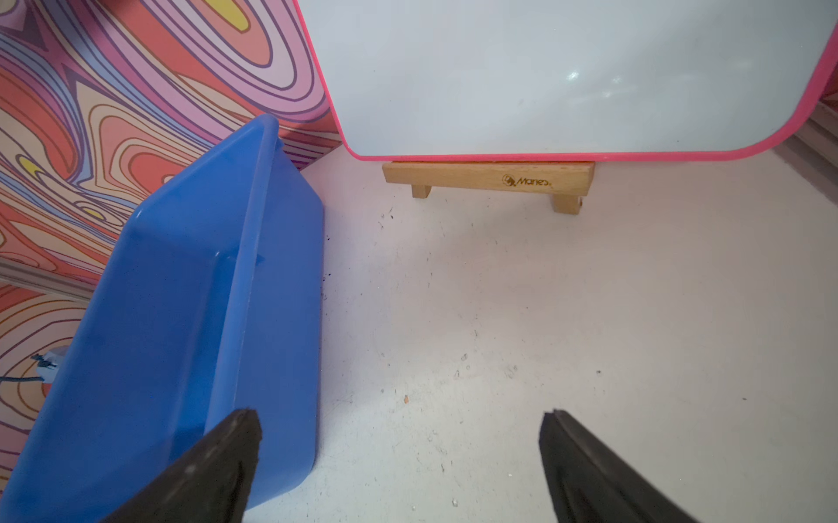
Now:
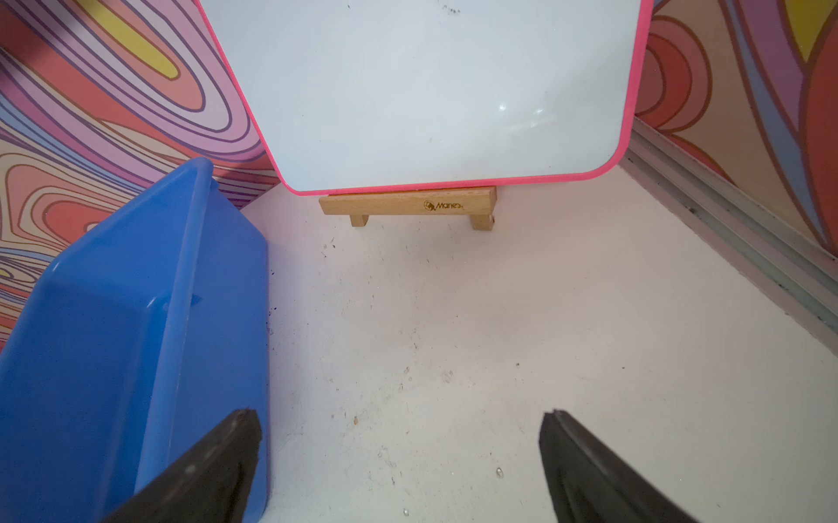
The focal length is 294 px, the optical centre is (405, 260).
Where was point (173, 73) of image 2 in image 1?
[244, 26]
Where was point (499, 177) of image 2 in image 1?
[603, 152]
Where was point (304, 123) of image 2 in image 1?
[375, 80]
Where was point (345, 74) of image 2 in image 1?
[428, 21]
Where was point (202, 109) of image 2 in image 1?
[269, 64]
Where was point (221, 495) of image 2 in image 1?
on the gripper
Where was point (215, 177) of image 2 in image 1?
[279, 136]
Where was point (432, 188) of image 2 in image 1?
[512, 161]
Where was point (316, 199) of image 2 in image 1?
[379, 165]
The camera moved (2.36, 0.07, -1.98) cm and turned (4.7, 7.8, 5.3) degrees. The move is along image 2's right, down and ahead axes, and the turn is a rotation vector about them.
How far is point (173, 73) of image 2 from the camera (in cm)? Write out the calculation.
Match in image 1: (244, 26)
Lens distortion: small, but non-square pixels can throw off triangulation
Depth ≈ 39.5 cm
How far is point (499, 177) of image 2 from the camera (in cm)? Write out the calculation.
Match in image 1: (603, 152)
Lens distortion: small
Without the rotation = (603, 152) rotated by (-4.7, -7.8, -5.3) degrees = (537, 171)
Disparity in x = 537 − 499 = 38 px
Pixels from centre = 537 − 405 = 132 px
Depth = (focal length × move right − pixels from centre × move ahead) ÷ disparity = (294 × 2.36 − 132 × (-1.98)) ÷ 38 = (693.84 − (-261.36)) ÷ 38 = 955.2 ÷ 38 = 25.1 cm
